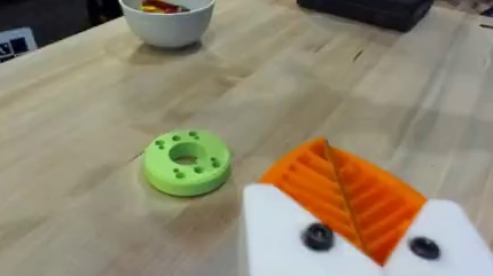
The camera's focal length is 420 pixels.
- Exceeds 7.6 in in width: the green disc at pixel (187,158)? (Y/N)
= N.
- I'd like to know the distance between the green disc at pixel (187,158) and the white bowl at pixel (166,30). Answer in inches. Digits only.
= 10.1
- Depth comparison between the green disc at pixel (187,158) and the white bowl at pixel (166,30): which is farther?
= white bowl
